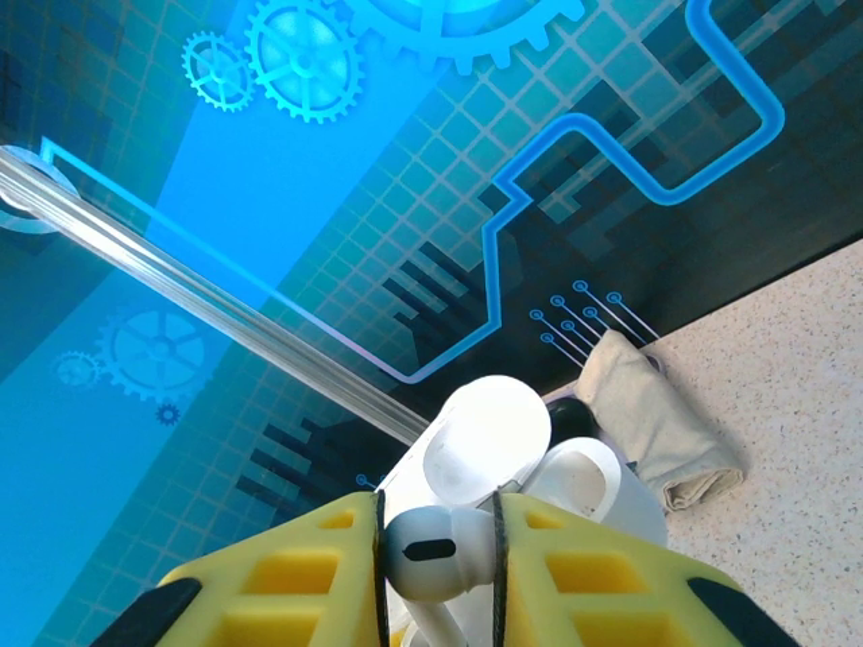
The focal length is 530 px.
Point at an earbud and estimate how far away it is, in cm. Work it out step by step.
Position in the image: (438, 549)
Edges: (440, 507), (440, 601)
Span in the image = 601 - 507 = 94 px
Actual span ≈ 1.4 cm
Distance from the camera = focal length * actual span / span in the image = 530 * 1.4 / 94 = 7.9 cm
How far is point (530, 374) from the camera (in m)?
0.769
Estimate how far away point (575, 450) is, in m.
0.105
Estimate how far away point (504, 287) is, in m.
0.669
